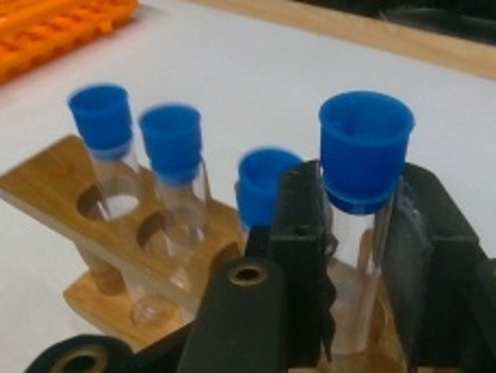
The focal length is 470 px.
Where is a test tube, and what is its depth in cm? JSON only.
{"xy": [167, 122], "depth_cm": 12.7}
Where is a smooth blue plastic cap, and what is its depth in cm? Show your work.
Position in the image: (98, 103)
Opposite edges: (95, 85), (107, 153)
Apparent size = √((107 − 95)² + (153 − 85)²) = 69 px
Actual size ≈ 2.1 cm
Distance from the camera = focal length × actual size ÷ apparent size = 470 × 2.1 ÷ 69 = 14.3 cm
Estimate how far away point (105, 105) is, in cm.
13.8
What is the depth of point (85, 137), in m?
0.137
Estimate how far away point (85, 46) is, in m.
0.440
